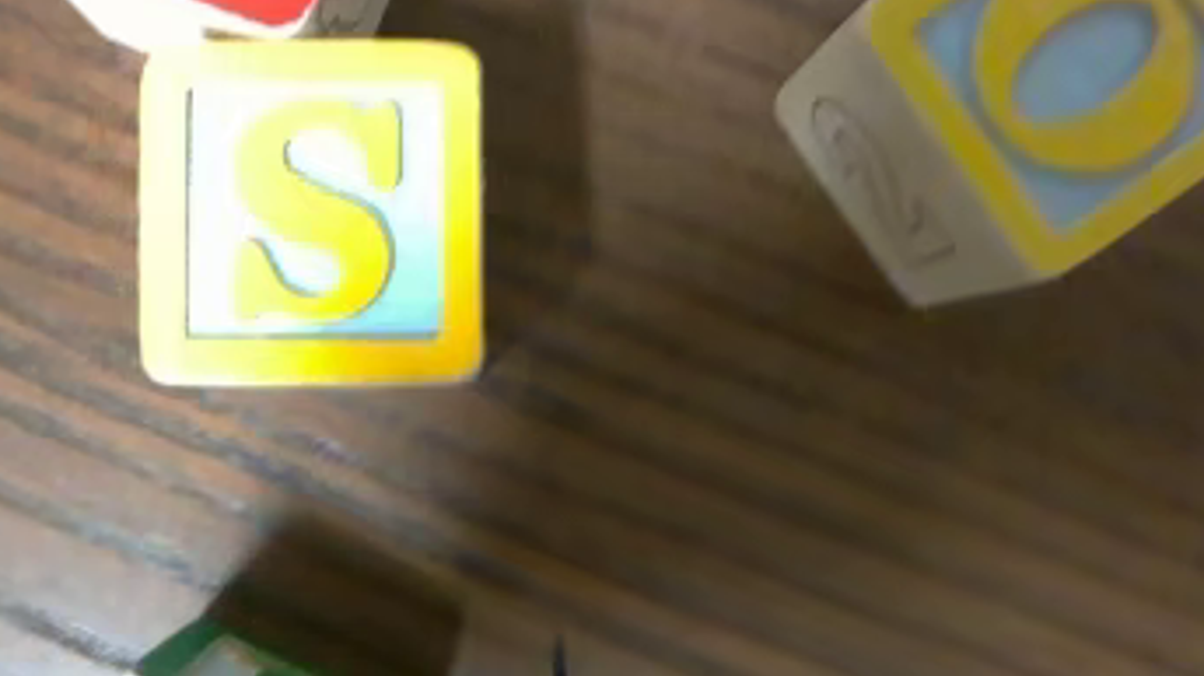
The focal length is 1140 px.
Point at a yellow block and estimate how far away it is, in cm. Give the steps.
Location: (313, 134)
Endpoints: (141, 211), (481, 211)
Apparent size = 481 - 141 = 340 px
True size ≈ 3.0 cm
Depth = focal length · true size / apparent size = 1140 · 3.0 / 340 = 10.1 cm
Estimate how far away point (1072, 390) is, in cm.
12.9
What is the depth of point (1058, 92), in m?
0.099
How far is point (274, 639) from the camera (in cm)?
12.9
